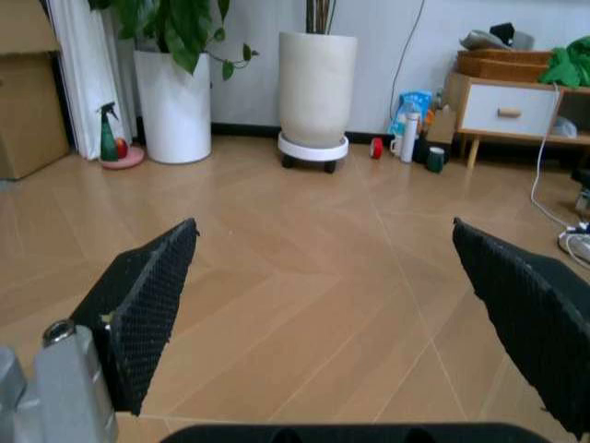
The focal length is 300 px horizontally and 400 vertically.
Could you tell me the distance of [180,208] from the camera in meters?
1.23

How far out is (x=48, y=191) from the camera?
4.195 feet

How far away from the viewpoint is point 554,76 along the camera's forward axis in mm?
1637

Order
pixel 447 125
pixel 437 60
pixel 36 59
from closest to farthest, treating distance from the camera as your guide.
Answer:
1. pixel 36 59
2. pixel 447 125
3. pixel 437 60

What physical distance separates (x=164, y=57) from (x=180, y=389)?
1.21 m

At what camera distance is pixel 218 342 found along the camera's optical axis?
0.74 m

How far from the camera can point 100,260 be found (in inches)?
37.15

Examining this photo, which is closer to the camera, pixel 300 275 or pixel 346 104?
pixel 300 275

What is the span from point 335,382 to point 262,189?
34.27 inches

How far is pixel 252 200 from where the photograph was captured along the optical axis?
133.0cm

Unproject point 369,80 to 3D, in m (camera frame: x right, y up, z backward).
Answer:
(0.507, 0.702, -1.944)

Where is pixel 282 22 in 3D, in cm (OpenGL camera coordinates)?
(-5.8, 94.1, -185.2)

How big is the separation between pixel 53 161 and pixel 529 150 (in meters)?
2.93

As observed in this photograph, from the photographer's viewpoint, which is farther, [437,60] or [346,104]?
[437,60]

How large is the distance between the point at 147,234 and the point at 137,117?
1115 mm

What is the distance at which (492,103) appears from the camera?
164.6 centimetres

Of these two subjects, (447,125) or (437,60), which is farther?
(437,60)

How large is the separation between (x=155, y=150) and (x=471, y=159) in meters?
1.83

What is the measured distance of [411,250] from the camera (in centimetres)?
109.6

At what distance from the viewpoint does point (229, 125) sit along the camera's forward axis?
2.06 m

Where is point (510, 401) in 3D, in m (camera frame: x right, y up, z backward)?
(0.497, -0.304, -0.668)

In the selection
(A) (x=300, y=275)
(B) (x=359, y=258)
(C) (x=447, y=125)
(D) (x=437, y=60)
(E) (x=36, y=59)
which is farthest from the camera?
(D) (x=437, y=60)

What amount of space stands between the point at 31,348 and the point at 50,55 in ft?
4.20
